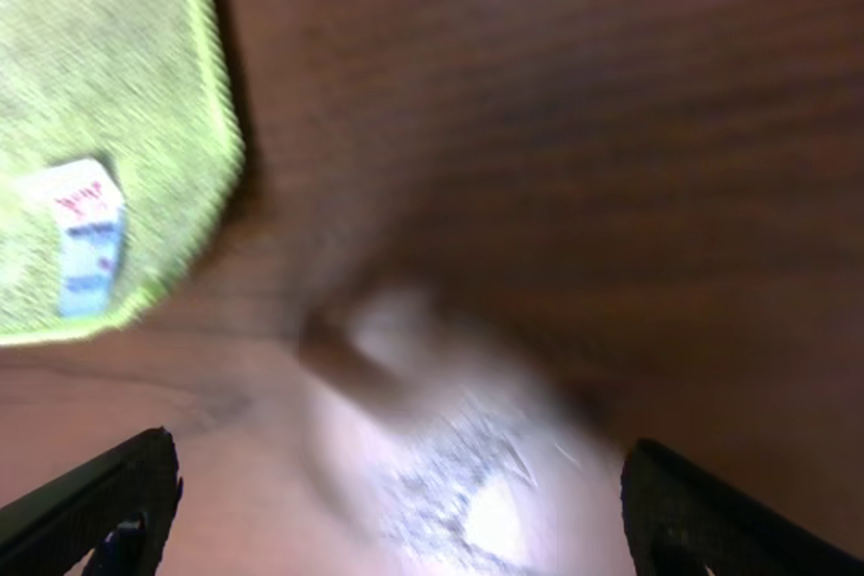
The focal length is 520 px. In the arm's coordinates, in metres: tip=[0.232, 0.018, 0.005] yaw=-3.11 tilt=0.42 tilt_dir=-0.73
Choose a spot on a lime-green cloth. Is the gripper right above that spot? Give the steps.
Lime-green cloth: at (37, 85)
Where the gripper would land: (424, 433)
Offset right in the picture ≈ -0.098 m
Offset up in the picture ≈ 0.078 m
Picture right, in the arm's axes = (cos(yaw), sin(yaw)) = (cos(-3.11), sin(-3.11)) = (-1.000, -0.032)
Picture up, in the arm's axes = (-sin(yaw), cos(yaw)) = (0.032, -1.000)
Move = offset right × picture right + offset up × picture up = -0.098 × (-1.000, -0.032) + 0.078 × (0.032, -1.000) = (0.100, -0.075) m
Goal = tip + move = (0.232, 0.018) + (0.100, -0.075) = (0.332, -0.057) m
Distance to move = √(0.100² + (-0.075)²) = 0.125 m
Lined up (within 0.02 m)? 0.125 ≥ 0.02, so no
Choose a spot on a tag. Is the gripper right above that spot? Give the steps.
Tag: at (79, 191)
Where the gripper would land: (424, 433)
Offset right in the picture ≈ -0.086 m
Offset up in the picture ≈ 0.053 m
Picture right, in the arm's axes = (cos(yaw), sin(yaw)) = (cos(-3.11), sin(-3.11)) = (-1.000, -0.032)
Picture up, in the arm's axes = (-sin(yaw), cos(yaw)) = (0.032, -1.000)
Move = offset right × picture right + offset up × picture up = -0.086 × (-1.000, -0.032) + 0.053 × (0.032, -1.000) = (0.088, -0.050) m
Goal = tip + move = (0.232, 0.018) + (0.088, -0.050) = (0.320, -0.032) m
Distance to move = √(0.088² + (-0.050)²) = 0.101 m
Lined up (within 0.02 m)? 0.101 ≥ 0.02, so no
